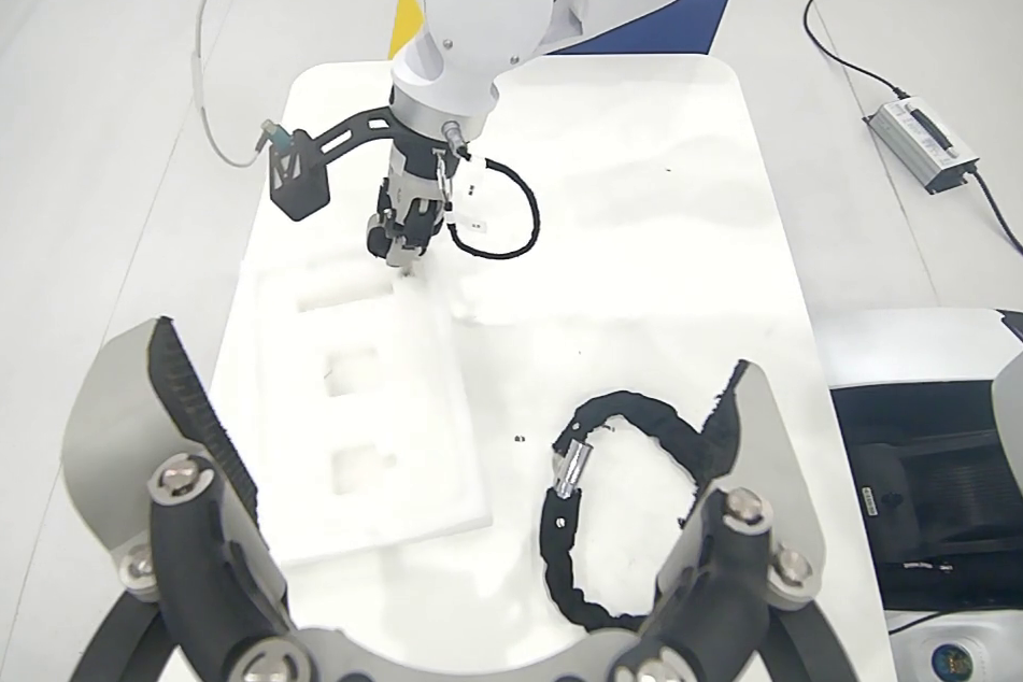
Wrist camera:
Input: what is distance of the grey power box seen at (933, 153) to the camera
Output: 126.7 cm
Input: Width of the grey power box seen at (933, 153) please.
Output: 14.9 cm
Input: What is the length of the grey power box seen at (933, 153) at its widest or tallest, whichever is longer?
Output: 28.1 cm
